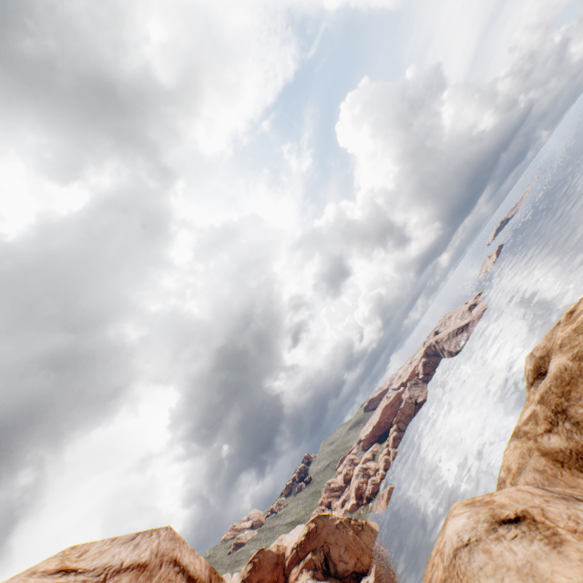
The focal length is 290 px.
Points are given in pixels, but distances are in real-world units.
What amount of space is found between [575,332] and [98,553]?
6854mm

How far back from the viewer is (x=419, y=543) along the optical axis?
67438 millimetres

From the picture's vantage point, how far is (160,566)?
127 inches

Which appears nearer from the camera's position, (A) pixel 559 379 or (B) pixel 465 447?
(A) pixel 559 379

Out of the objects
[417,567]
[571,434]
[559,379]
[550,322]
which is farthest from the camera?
[550,322]

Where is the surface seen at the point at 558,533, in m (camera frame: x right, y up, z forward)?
(2.05, -1.86, 2.24)

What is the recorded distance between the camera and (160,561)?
10.7ft

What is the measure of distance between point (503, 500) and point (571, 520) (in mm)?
595

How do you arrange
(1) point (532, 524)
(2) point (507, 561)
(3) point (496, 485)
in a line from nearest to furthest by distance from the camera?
(2) point (507, 561), (1) point (532, 524), (3) point (496, 485)

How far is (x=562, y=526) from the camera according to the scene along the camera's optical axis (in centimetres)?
229

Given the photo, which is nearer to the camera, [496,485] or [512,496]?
[512,496]

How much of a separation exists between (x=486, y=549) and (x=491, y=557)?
0.08 m

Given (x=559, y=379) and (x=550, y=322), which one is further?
(x=550, y=322)

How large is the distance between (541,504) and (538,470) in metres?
1.45

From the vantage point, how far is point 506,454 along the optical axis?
4477mm

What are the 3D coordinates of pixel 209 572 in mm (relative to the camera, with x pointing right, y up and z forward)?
(-981, -3380, 3506)

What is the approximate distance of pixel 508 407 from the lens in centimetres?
6738

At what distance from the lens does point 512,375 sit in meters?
75.0

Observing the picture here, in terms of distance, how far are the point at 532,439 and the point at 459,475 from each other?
281ft

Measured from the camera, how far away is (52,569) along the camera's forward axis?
295cm

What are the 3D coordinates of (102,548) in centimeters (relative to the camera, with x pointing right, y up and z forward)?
(-221, -301, 341)

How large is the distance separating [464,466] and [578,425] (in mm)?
86303

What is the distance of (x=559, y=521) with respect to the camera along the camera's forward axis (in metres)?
2.34
